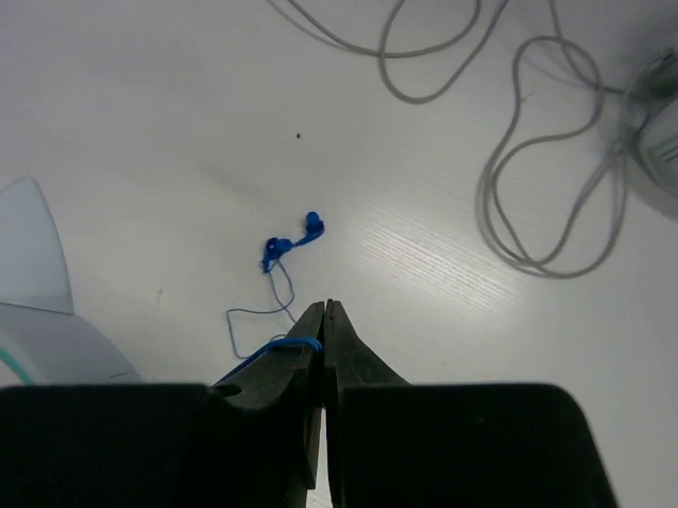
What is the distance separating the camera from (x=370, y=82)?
393mm

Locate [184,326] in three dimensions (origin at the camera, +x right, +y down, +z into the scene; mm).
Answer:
(-131, 58, 351)

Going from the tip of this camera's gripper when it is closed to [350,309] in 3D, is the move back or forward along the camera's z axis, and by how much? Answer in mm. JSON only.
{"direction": "forward", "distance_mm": 214}

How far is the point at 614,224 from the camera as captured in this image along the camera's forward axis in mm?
391

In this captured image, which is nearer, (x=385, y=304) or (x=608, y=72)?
(x=385, y=304)

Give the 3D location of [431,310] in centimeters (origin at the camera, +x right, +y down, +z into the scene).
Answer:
(7.9, 4.7, 36.8)

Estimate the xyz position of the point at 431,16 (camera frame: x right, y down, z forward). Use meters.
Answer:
(0.089, -0.236, 0.407)

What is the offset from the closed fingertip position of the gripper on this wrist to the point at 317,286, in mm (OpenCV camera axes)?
(-16, 6, 214)

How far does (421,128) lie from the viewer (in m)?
0.390

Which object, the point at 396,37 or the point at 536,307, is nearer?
the point at 536,307

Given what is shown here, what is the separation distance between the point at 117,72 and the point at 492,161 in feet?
1.160

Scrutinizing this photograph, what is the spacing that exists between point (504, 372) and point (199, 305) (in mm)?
270

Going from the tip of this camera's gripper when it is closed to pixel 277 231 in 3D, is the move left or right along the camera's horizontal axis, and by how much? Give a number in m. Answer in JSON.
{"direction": "left", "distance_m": 0.051}

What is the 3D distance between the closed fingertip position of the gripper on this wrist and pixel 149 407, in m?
0.117

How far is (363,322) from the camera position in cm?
36.2

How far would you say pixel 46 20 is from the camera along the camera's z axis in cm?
37.7

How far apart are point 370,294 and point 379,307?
1.4cm

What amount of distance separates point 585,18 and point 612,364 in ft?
1.122

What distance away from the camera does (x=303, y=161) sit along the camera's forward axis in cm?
37.8

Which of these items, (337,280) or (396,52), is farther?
(396,52)

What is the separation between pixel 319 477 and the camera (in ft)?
0.200

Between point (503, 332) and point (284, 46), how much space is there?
0.332m

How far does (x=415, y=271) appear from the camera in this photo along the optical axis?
1.219 feet

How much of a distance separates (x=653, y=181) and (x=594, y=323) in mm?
153

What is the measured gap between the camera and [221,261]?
36.0 centimetres
